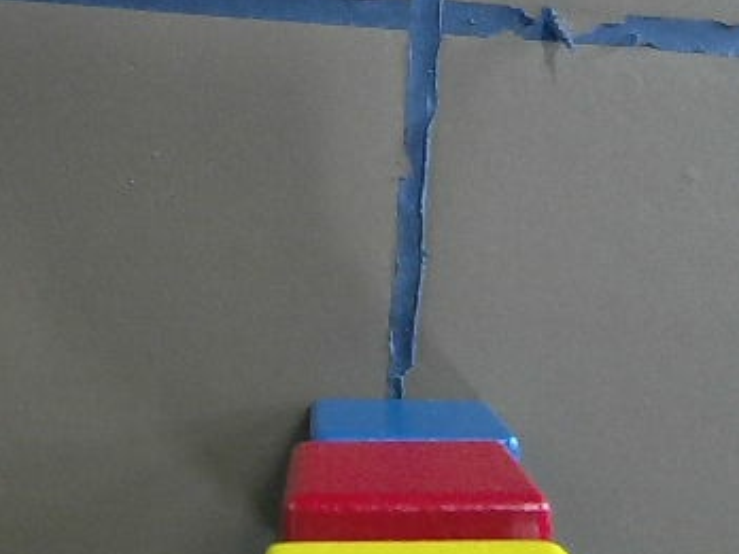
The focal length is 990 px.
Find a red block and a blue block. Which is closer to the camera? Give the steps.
Red block: pixel (366, 487), depth ≈ 19.6 cm
Blue block: pixel (338, 417), depth ≈ 25.9 cm
Comparison: 19.6 < 25.9
Answer: red block
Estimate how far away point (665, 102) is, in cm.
28.9
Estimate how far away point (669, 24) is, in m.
0.290
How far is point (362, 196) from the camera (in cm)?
28.4
